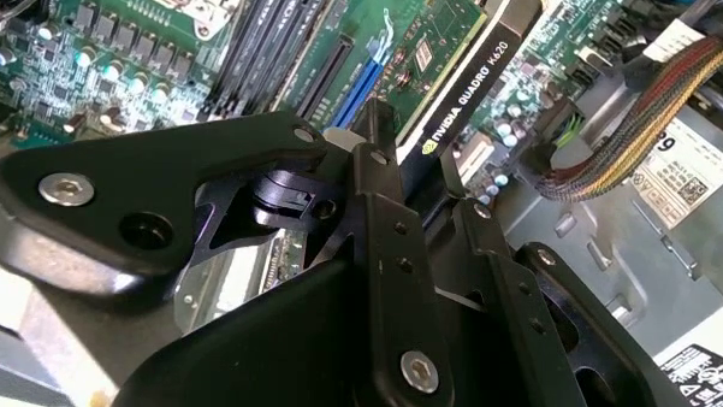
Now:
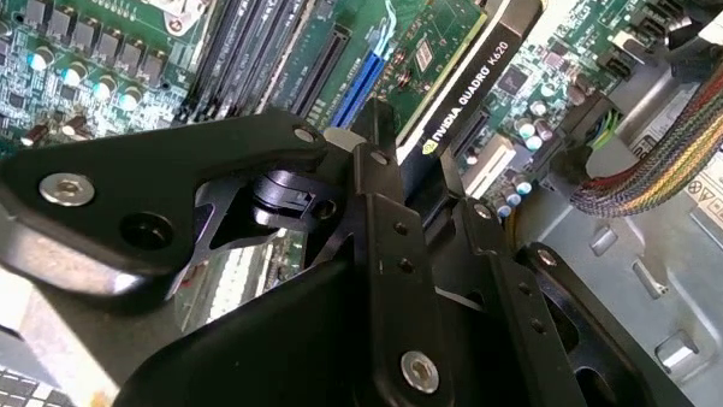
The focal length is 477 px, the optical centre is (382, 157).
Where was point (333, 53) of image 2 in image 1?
[339, 58]
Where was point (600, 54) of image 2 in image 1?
[568, 66]
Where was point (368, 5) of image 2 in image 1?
[369, 18]
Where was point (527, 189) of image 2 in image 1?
[504, 181]
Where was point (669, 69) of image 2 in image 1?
[623, 80]
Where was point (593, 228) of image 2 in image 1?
[558, 214]
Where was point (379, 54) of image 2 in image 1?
[378, 61]
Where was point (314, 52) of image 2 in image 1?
[322, 57]
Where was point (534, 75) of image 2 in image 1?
[511, 81]
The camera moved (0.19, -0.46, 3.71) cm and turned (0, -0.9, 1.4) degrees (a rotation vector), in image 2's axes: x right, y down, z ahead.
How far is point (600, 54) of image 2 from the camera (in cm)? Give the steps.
In image 1: (568, 66)
Lens distortion: small
Corrected for the turn = (568, 66) rotated by (0, 0.9, -1.4) degrees = (574, 61)
Disparity in x = 574 - 600 = -26 px
Pixels from centre = 574 - 382 = 192 px
Depth = (focal length * move right - pixels from centre * move ahead) / disparity = (477 * 0.19 - 192 * 3.71) / (-26) = (90.63 - 712.32) / (-26) = -621.69 / (-26) = 23.9 cm
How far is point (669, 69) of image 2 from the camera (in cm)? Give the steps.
In image 1: (623, 80)
Lens distortion: small
Corrected for the turn = (623, 80) rotated by (0, 0.9, -1.4) degrees = (631, 73)
Disparity in x = 631 - 669 = -38 px
Pixels from centre = 631 - 382 = 249 px
Depth = (focal length * move right - pixels from centre * move ahead) / disparity = (477 * 0.19 - 249 * 3.71) / (-38) = (90.63 - 923.79) / (-38) = -833.16 / (-38) = 21.9 cm
